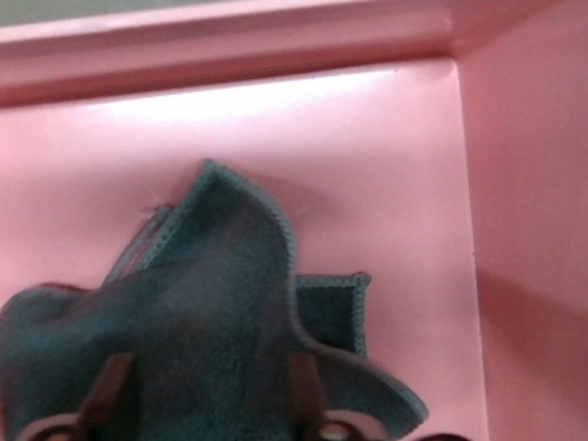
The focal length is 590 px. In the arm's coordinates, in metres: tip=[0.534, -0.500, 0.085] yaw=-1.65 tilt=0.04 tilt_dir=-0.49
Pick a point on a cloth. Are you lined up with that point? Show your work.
Cloth: at (202, 302)
Where the gripper would land: (216, 335)
Offset right in the picture ≈ -0.006 m
Offset up in the picture ≈ 0.008 m
Picture right, in the arm's axes = (cos(yaw), sin(yaw)) = (cos(-1.65), sin(-1.65)) = (-0.079, -0.997)
Picture up, in the arm's axes = (-sin(yaw), cos(yaw)) = (0.997, -0.079)
Move = offset right × picture right + offset up × picture up = -0.006 × (-0.079, -0.997) + 0.008 × (0.997, -0.079) = (0.008, 0.005) m
New position = tip + move = (0.534, -0.500) + (0.008, 0.005) = (0.542, -0.495) m
Distance to move = √(0.008² + 0.005²) = 0.009 m
Lined up (within 0.02 m)? 0.009 < 0.02, so yes
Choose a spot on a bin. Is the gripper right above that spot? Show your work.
Bin: at (446, 130)
Where the gripper would land: (216, 335)
Offset right in the picture ≈ 0.095 m
Offset up in the picture ≈ 0.068 m
Picture right, in the arm's axes = (cos(yaw), sin(yaw)) = (cos(-1.65), sin(-1.65)) = (-0.079, -0.997)
Picture up, in the arm's axes = (-sin(yaw), cos(yaw)) = (0.997, -0.079)
Move = offset right × picture right + offset up × picture up = 0.095 × (-0.079, -0.997) + 0.068 × (0.997, -0.079) = (0.060, -0.100) m
New position = tip + move = (0.534, -0.500) + (0.060, -0.100) = (0.594, -0.600) m
Distance to move = √(0.060² + (-0.100)²) = 0.117 m
Lined up (within 0.02 m)? 0.117 ≥ 0.02, so no
